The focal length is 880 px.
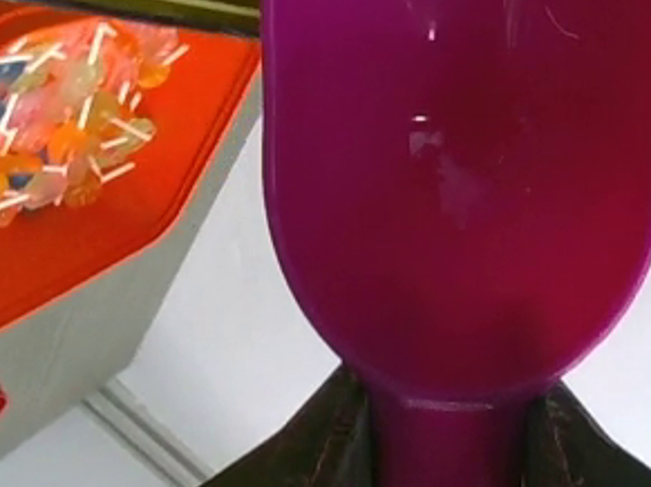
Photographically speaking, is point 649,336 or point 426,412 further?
point 649,336

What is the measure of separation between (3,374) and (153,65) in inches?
11.61

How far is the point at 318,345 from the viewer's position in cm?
75.4

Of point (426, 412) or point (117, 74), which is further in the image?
point (117, 74)

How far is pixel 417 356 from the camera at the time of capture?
0.382ft

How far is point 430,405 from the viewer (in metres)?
0.118

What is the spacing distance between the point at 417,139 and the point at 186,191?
392mm

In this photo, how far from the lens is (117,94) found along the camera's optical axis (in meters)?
0.452

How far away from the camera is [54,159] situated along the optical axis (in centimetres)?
45.3

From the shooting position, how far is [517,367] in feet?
0.378

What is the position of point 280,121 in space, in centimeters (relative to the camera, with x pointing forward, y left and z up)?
(11.8, 0.5, 1.6)

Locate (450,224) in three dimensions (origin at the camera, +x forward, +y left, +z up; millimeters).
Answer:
(115, -17, 3)

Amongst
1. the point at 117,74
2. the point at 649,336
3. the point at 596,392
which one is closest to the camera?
the point at 117,74

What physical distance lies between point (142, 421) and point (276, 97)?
0.828 m

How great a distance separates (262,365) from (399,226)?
69.7 centimetres

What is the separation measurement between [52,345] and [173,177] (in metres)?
0.244

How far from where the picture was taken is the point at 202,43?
45.3 cm

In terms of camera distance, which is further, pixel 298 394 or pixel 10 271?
pixel 298 394

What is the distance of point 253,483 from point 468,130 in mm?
53

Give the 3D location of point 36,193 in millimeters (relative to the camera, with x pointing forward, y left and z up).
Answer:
(459, 140, 24)

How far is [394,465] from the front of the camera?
0.123 metres

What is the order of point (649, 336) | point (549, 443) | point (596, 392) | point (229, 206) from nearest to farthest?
point (549, 443), point (649, 336), point (596, 392), point (229, 206)

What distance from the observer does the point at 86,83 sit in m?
0.427
